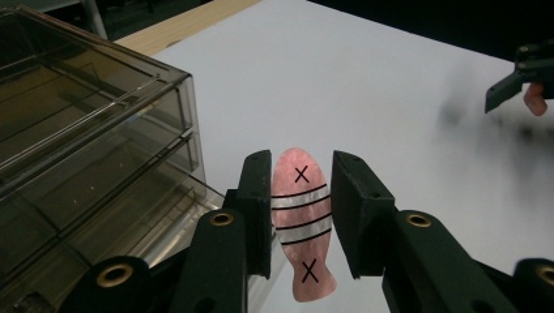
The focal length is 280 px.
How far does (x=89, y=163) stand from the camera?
0.359 feet

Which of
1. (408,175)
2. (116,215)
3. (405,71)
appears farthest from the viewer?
(405,71)

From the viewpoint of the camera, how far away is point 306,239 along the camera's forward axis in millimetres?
87

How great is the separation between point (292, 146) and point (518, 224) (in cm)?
19.7

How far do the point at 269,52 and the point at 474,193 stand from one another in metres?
0.277

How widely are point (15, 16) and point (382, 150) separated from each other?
0.967 feet

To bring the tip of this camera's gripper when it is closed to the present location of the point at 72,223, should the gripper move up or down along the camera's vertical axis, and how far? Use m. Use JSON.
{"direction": "down", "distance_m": 0.020}

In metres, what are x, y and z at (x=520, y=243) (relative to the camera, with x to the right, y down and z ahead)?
(0.189, 0.067, 0.219)

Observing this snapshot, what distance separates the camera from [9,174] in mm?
88

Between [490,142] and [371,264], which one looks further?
[490,142]

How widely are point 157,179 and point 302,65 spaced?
10.22 inches

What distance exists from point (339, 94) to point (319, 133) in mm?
74

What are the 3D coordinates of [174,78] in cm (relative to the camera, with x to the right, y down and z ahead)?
(-4.9, -3.7, 13.4)

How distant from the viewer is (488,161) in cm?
27.7

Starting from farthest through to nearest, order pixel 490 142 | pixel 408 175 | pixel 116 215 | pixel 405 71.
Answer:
pixel 405 71, pixel 490 142, pixel 408 175, pixel 116 215

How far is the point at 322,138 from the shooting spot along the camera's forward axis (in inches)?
10.68

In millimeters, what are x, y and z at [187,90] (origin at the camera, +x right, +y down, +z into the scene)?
(-45, -33, 142)

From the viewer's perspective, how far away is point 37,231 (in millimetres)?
102

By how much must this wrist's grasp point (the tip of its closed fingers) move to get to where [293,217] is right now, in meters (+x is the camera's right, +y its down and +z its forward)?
(-0.004, 0.012, -0.024)

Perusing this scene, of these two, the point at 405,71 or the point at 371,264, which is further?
the point at 405,71

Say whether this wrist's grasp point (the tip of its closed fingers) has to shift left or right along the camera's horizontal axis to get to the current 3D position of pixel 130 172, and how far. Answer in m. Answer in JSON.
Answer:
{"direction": "left", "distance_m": 0.078}

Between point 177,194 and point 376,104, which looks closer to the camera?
point 177,194

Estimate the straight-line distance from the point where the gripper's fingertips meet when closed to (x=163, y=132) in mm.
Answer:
74

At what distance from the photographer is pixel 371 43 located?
1.385 ft

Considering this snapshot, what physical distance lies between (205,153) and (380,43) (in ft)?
1.080

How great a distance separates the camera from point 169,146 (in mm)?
149

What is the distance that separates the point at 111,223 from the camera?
13.5 centimetres
